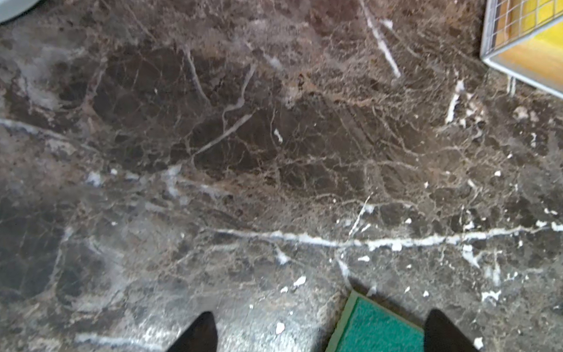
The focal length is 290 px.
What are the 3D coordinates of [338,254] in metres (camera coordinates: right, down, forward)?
(0.042, 0.053, 0.210)

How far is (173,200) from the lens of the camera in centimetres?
19.9

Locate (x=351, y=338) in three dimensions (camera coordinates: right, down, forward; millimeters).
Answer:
(46, 97, 188)

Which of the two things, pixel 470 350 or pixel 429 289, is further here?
pixel 429 289

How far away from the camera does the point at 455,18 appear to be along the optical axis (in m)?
0.23

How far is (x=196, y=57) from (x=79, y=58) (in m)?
0.07

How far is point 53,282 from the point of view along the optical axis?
0.19m

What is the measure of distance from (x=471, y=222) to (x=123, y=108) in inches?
10.52

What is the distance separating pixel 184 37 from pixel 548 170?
321mm

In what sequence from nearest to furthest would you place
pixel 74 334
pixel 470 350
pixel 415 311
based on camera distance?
pixel 470 350 < pixel 74 334 < pixel 415 311

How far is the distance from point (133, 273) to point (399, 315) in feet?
0.60

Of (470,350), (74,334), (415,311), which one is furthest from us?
(415,311)

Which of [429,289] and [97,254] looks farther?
[429,289]

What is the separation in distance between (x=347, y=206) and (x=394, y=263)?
0.06m

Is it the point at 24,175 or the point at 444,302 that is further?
the point at 444,302

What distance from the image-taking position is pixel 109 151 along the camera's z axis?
195mm

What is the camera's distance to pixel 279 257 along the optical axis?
8.05 inches

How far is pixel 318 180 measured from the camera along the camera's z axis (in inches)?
8.28

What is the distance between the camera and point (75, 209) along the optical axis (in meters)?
0.19

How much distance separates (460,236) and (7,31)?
1.094ft

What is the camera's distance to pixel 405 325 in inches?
7.57

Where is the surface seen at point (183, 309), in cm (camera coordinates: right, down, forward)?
(-5.9, 7.8, 19.6)

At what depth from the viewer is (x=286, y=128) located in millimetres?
209
